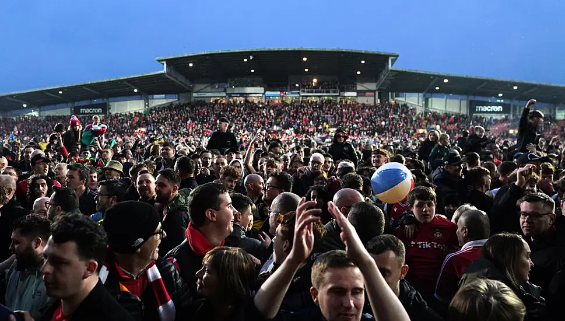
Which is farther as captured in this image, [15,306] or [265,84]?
[265,84]

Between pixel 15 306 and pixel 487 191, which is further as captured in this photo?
pixel 487 191

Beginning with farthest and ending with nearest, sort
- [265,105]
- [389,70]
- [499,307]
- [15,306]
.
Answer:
[265,105] → [389,70] → [15,306] → [499,307]

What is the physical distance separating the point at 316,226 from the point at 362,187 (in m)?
3.11

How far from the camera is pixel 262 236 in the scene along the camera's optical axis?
421 cm

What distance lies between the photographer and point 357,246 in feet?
6.49

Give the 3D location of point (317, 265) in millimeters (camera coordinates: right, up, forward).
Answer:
(199, -599, 2346)

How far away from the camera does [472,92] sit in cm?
4359

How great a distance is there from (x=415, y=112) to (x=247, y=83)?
17.3m

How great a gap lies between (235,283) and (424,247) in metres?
2.15

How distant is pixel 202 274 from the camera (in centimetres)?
247

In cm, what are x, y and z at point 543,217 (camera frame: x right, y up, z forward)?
(237, -52, 374)

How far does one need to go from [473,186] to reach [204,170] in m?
4.54

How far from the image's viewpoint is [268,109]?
136ft

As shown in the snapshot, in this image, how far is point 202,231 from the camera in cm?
327

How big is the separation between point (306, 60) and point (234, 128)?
9.09m

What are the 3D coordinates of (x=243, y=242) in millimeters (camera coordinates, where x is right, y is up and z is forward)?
(-343, -720, 3625)

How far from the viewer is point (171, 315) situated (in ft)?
8.12

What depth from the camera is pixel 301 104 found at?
136ft

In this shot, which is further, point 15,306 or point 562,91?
point 562,91

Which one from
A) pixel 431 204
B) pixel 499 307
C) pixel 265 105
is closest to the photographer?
pixel 499 307

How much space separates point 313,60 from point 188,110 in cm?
1370

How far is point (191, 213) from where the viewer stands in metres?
3.31
